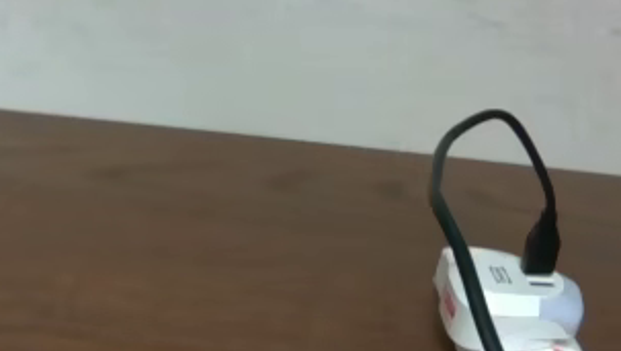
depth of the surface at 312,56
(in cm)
Roughly 58.3 centimeters.
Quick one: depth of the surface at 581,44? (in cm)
It's about 59.2 centimeters away.
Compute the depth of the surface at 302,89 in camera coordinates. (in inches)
Roughly 23.4 inches from the viewpoint.
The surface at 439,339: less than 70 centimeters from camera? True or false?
true
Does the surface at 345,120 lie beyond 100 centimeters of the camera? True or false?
false
